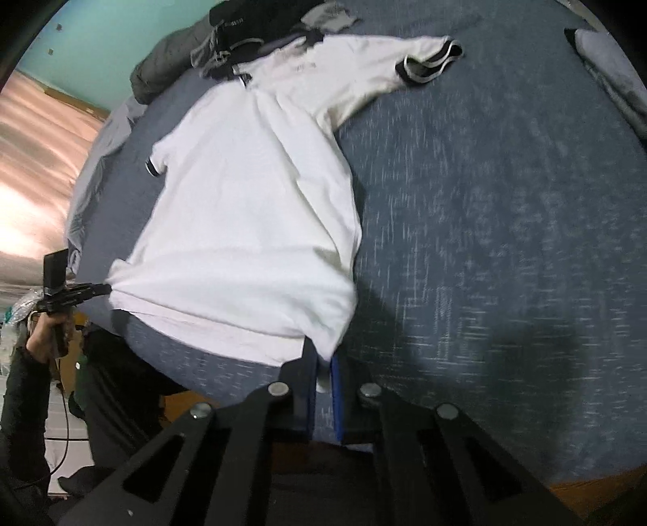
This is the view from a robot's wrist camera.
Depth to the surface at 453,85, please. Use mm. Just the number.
202
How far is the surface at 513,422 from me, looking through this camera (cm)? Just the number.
10.9
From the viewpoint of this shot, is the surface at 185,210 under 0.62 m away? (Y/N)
Y
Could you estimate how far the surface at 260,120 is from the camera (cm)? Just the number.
30.7
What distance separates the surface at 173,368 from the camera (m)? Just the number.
0.277
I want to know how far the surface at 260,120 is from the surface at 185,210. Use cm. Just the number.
18.0
